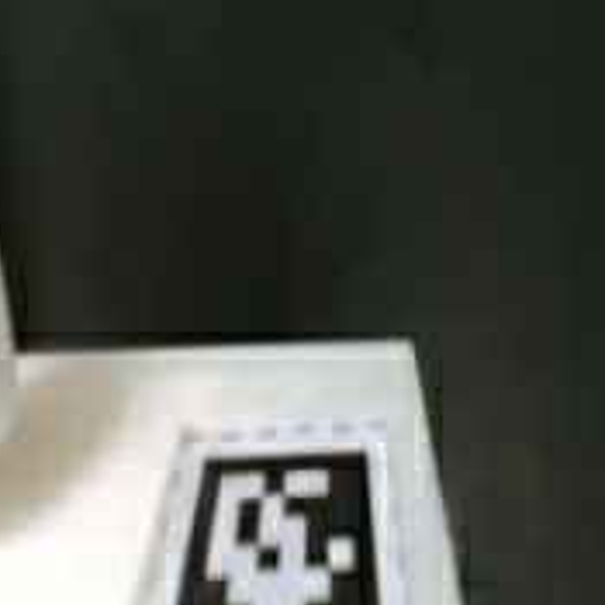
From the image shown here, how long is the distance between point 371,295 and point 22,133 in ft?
0.29

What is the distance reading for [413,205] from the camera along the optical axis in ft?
0.45

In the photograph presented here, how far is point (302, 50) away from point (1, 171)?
0.243 feet

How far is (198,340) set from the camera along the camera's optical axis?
14.6cm

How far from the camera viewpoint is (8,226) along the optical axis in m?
0.14

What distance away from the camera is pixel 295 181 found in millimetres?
136

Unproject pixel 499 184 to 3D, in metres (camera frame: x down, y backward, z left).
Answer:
(-0.017, -0.136, -0.050)

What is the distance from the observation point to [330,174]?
0.14 meters

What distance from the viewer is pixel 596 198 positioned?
0.447ft

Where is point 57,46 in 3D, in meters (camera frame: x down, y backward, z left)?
(-0.033, -0.131, 0.056)

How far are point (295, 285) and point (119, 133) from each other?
0.05m

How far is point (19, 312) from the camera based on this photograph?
14.4cm

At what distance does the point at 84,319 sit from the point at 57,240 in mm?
13

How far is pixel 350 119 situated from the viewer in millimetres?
133
